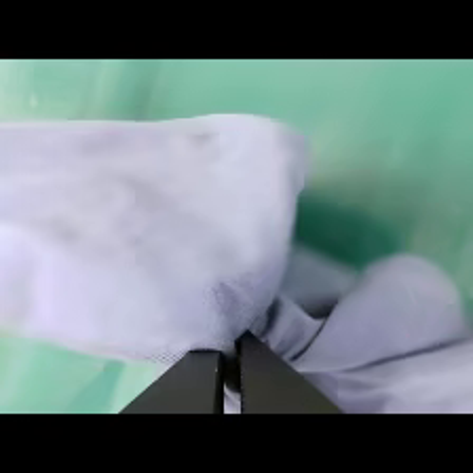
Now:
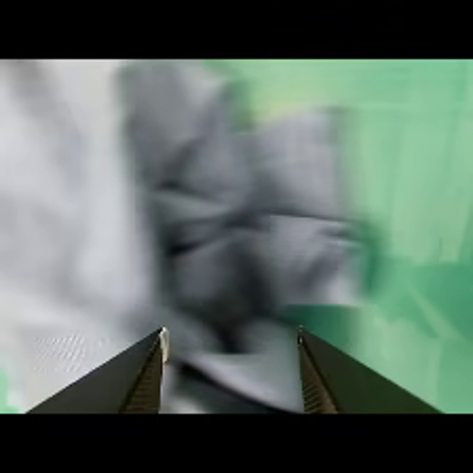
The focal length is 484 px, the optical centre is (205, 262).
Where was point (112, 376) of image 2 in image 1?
on the gripper
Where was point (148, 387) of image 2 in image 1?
on the gripper
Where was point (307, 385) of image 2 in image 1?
on the gripper
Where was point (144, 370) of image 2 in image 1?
on the gripper
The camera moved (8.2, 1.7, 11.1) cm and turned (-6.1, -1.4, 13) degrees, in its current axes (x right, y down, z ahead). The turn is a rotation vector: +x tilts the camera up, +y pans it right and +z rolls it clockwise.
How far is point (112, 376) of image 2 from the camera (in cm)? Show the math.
Match in image 1: it moves with the camera, so can't triangulate
Estimated depth ~ 14.9 cm
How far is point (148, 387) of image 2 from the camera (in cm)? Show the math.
Match in image 1: it moves with the camera, so can't triangulate
Estimated depth ~ 17.1 cm
